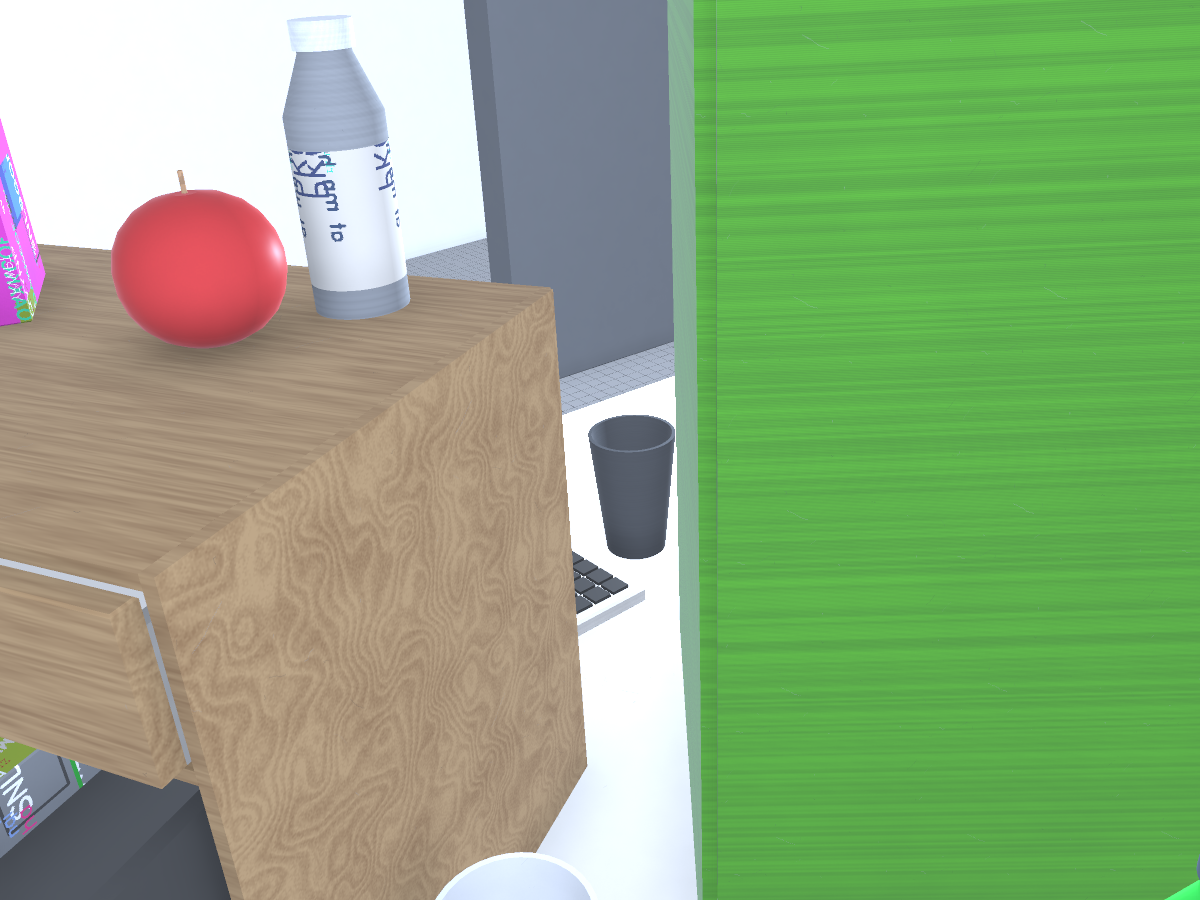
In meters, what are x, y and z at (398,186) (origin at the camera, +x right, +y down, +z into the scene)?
(-0.757, -0.990, 4.037)

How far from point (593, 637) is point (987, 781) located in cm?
39.7

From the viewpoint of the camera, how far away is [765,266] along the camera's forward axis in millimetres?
386

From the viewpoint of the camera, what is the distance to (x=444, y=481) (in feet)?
1.607

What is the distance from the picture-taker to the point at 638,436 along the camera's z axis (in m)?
0.953

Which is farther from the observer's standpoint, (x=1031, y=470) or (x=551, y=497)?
(x=551, y=497)

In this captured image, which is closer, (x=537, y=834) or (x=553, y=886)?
(x=553, y=886)

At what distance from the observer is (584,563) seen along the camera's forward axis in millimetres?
909

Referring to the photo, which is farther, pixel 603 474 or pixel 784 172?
pixel 603 474

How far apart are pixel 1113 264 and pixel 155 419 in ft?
1.227

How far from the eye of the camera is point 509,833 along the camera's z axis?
2.006ft

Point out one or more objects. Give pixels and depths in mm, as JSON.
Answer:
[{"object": "cup", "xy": [633, 481], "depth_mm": 898}]

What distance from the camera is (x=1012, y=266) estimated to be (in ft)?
1.257

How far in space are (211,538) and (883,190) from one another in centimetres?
25.6

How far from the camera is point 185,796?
1.541ft

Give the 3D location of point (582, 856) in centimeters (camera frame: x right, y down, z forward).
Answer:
(-1.1, 24.5, 64.8)

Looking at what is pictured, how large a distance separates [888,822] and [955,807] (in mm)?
31

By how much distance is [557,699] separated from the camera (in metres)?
0.652
